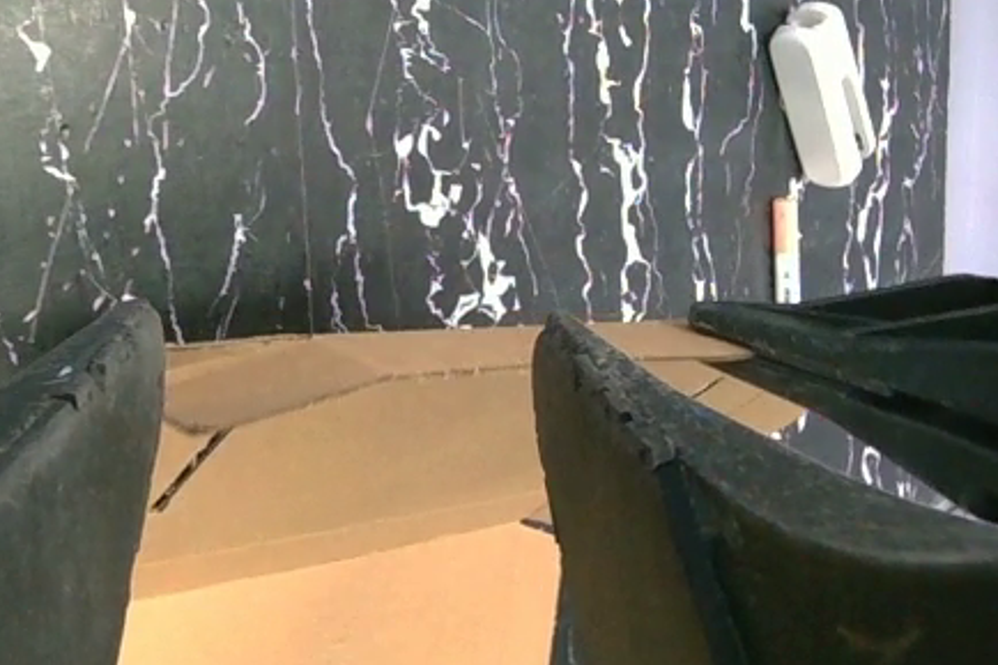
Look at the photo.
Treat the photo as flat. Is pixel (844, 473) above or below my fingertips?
Pixel (844, 473) appears below the fingertips in the photo.
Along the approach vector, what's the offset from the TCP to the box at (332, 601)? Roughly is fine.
That'd be 4 centimeters.
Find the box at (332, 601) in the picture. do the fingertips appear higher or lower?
The fingertips are higher in the picture.
